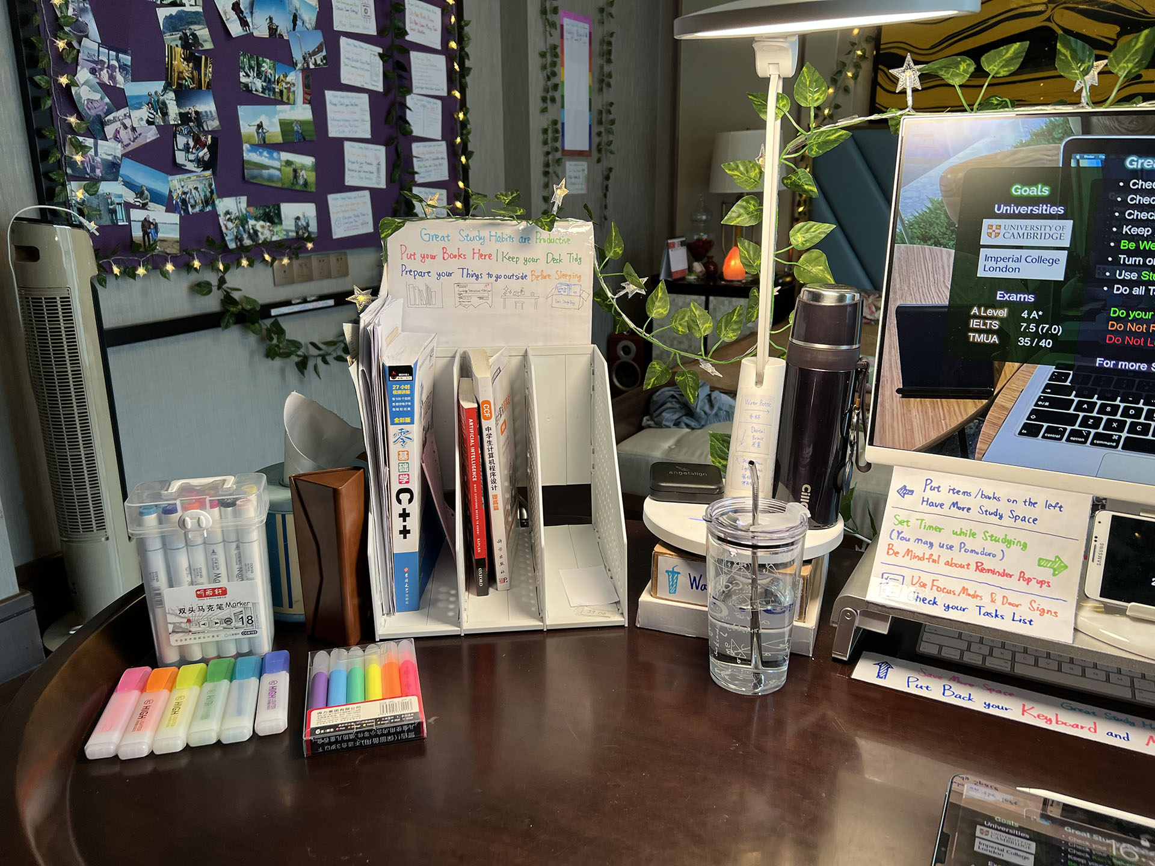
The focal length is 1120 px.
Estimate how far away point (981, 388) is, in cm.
105.8
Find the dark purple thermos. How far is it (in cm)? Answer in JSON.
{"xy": [819, 401], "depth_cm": 110.7}
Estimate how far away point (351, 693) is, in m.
1.002
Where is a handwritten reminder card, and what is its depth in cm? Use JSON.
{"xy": [982, 552], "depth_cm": 105.3}
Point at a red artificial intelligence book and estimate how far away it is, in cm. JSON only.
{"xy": [471, 488], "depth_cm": 115.4}
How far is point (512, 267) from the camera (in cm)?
129.2
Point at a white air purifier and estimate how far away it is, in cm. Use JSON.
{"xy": [73, 410], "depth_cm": 200.8}
